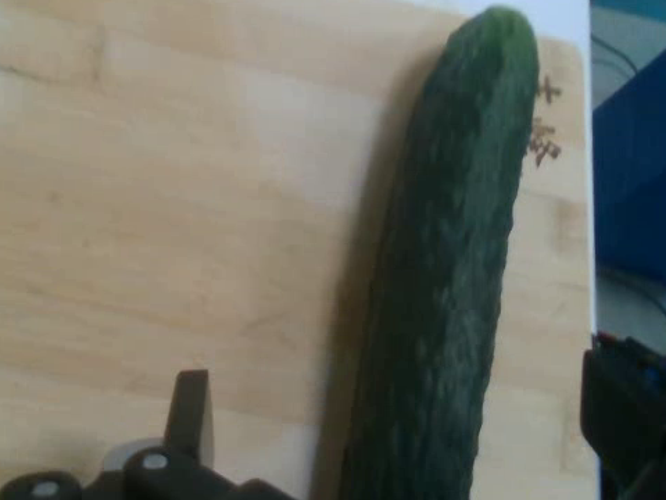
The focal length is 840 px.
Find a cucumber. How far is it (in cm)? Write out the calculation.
Location: (446, 289)
Opposite edges: (378, 259), (502, 280)
Size in pixels = sqrt((502 - 378)^2 + (280 - 259)^2) = 126 px
Actual size ≈ 3.7 cm
Distance from the camera = focal length * actual size / size in pixels = 840 * 3.7 / 126 = 24.7 cm
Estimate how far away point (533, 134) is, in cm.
31.0
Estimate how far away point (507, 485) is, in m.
0.259
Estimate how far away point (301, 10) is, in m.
0.307
